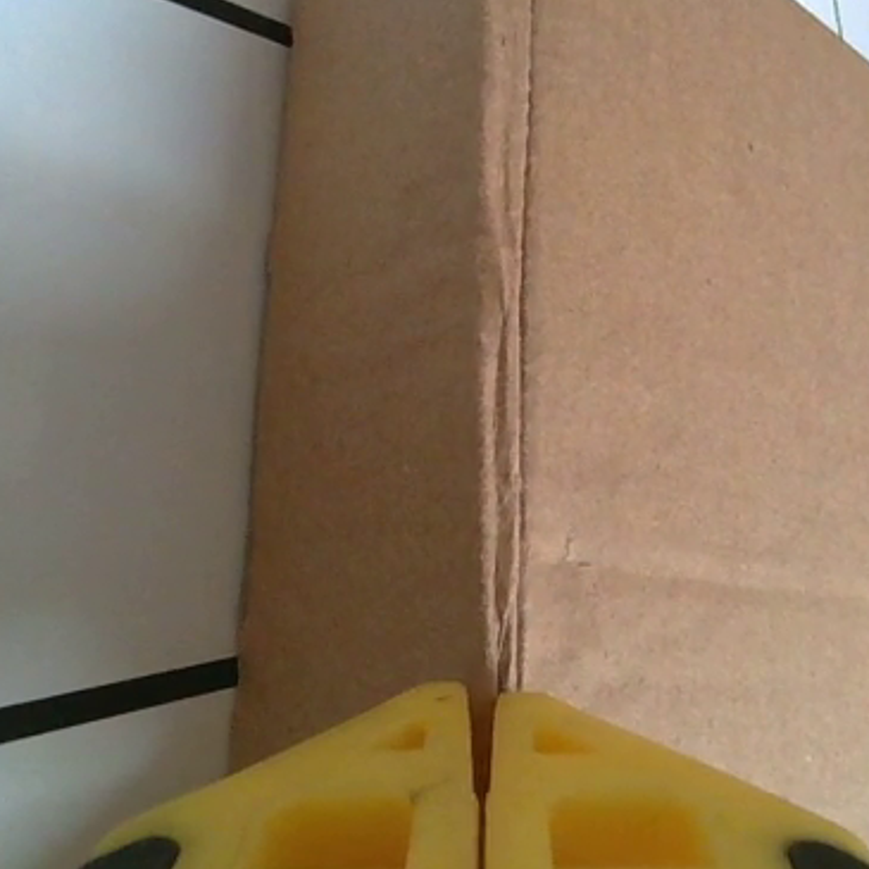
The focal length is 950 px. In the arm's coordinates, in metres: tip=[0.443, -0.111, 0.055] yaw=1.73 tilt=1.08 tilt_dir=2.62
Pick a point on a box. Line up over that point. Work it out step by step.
Box: pixel (703, 415)
Where the gripper would land: (192, 726)
Gap right in the picture ≈ 0.046 m
Gap up in the picture ≈ 0.043 m
Picture right, in the arm's axes = (cos(yaw), sin(yaw)) = (cos(1.73), sin(1.73)) = (-0.159, 0.987)
Picture up, in the arm's axes = (-sin(yaw), cos(yaw)) = (-0.987, -0.159)
Move = gap right * picture right + gap up * picture up = 0.046 * (-0.159, 0.987) + 0.043 * (-0.987, -0.159) = (-0.050, 0.039) m
New position = tip + move = (0.443, -0.111) + (-0.050, 0.039) = (0.393, -0.072) m
Distance to move = sqrt((-0.050)^2 + 0.039^2) = 0.063 m
Lined up before moving (within 0.02 m)? 0.063 >= 0.02, so no
